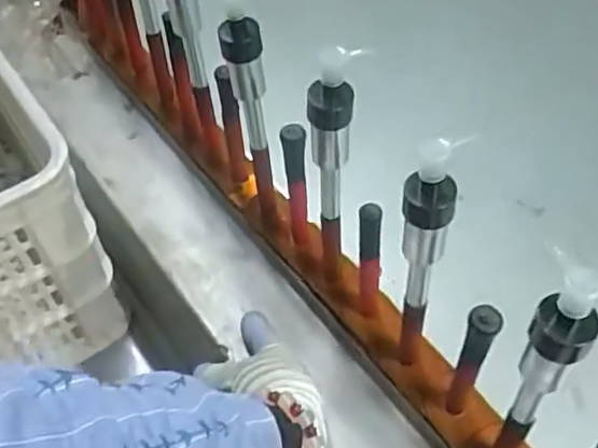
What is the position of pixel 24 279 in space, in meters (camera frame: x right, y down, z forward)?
(-0.265, 0.053, 0.661)

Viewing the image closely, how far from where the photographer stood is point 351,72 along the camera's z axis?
1.094 meters

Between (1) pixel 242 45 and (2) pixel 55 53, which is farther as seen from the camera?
(2) pixel 55 53

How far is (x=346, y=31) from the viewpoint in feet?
3.460

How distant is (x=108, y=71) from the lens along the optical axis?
831mm

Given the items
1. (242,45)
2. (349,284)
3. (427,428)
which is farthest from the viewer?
(349,284)

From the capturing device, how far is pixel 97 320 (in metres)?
0.776

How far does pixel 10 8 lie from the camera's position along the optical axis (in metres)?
0.929

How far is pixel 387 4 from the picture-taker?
40.70 inches

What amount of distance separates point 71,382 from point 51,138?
360 mm

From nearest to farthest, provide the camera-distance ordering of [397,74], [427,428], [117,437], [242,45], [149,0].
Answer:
1. [117,437]
2. [242,45]
3. [427,428]
4. [149,0]
5. [397,74]

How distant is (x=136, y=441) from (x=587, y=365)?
67.0 cm

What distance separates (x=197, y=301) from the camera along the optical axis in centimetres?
63.5

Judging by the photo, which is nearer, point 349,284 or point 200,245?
point 349,284

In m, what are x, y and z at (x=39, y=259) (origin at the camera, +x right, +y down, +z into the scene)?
(-0.247, 0.033, 0.652)

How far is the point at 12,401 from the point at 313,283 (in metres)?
0.353

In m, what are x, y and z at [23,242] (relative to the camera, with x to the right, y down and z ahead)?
(-0.251, 0.017, 0.625)

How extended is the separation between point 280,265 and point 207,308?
0.082 meters

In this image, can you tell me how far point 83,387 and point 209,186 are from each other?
39.2 cm

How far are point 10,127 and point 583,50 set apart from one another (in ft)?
2.690

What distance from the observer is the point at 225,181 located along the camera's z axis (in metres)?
0.708

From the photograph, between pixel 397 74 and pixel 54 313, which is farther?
pixel 397 74

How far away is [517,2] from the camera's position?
3.292ft
